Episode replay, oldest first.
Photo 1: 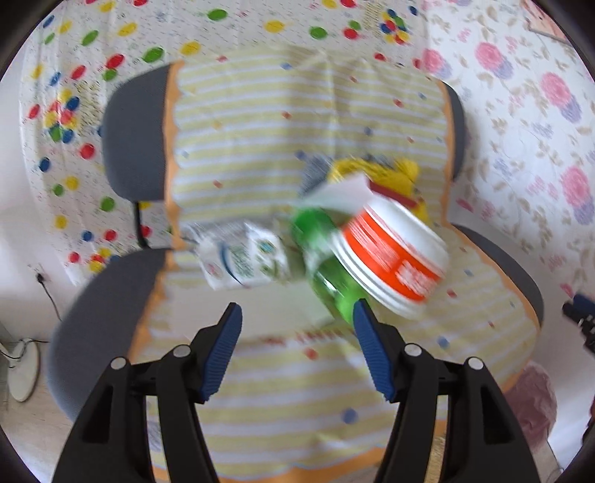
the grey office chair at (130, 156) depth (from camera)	12 inches
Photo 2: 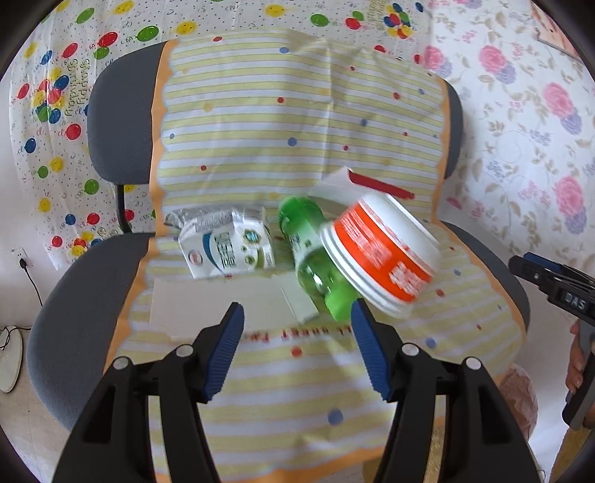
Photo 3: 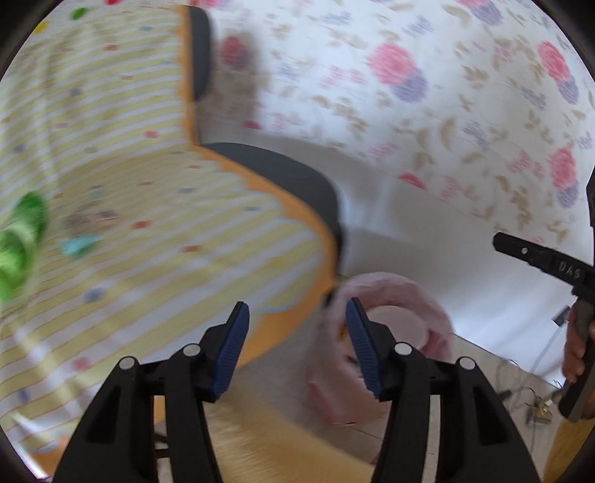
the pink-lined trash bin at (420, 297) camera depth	17 inches
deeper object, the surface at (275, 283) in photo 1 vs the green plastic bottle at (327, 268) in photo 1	The surface at (275, 283) in photo 1
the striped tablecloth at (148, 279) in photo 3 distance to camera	6 inches
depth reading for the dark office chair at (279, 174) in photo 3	12 inches
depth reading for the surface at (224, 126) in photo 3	28 inches
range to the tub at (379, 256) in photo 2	8 inches
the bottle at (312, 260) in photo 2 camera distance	9 inches
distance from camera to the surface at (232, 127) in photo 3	27 inches
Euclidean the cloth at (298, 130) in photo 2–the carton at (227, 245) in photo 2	8 inches
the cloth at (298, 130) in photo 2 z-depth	13 inches
